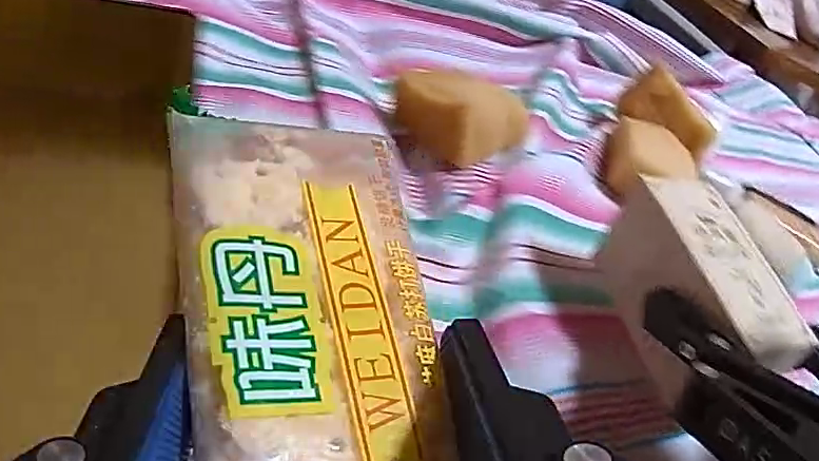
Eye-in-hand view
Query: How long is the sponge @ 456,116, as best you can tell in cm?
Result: 7.7 centimetres.
